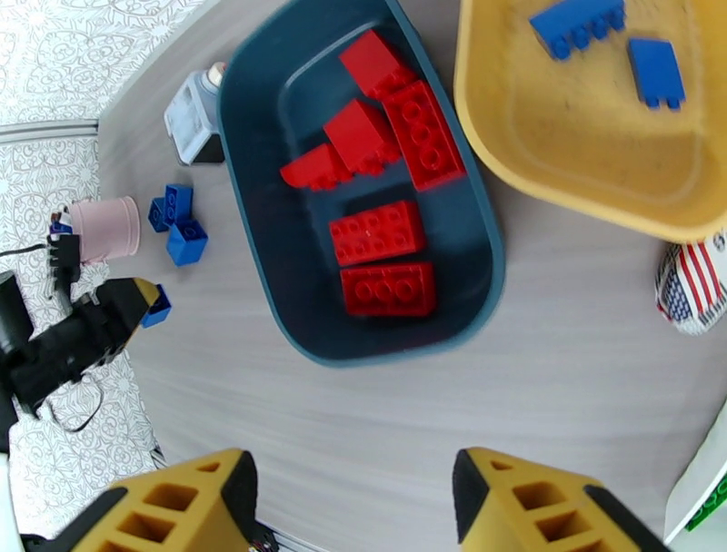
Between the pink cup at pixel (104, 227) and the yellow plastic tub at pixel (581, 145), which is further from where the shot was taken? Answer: The pink cup sits farther back.
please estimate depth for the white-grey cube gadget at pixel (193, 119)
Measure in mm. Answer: The depth is 293 mm.
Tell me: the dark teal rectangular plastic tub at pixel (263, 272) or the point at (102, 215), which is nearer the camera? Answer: I'd say the dark teal rectangular plastic tub at pixel (263, 272).
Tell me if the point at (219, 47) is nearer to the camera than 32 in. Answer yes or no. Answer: yes
